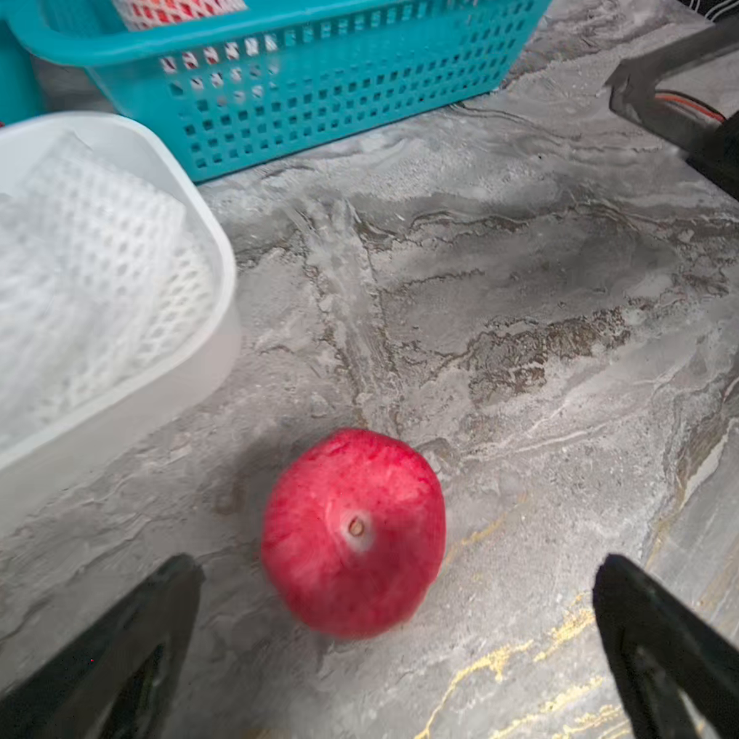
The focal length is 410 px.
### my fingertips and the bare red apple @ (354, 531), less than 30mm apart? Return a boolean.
False

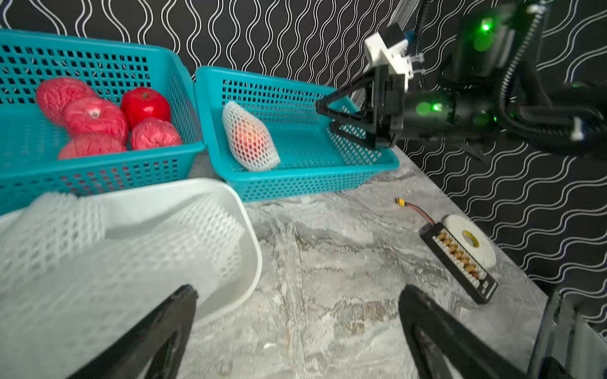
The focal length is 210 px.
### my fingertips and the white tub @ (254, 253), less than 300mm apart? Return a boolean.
True

